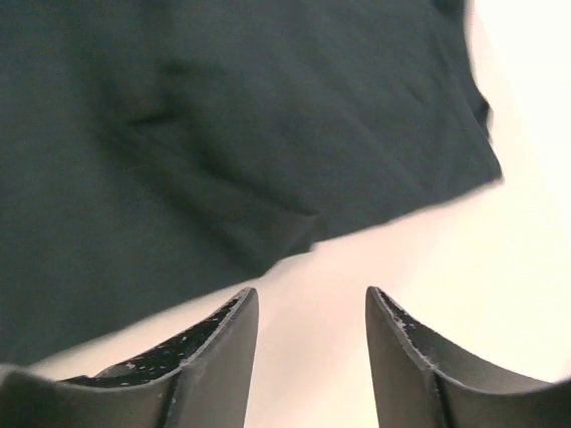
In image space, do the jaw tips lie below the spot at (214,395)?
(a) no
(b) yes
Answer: a
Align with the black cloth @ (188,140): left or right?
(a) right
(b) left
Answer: b
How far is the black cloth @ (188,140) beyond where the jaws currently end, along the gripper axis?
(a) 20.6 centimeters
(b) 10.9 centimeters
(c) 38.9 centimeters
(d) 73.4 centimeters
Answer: b
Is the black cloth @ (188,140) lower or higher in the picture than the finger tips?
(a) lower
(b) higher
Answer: b
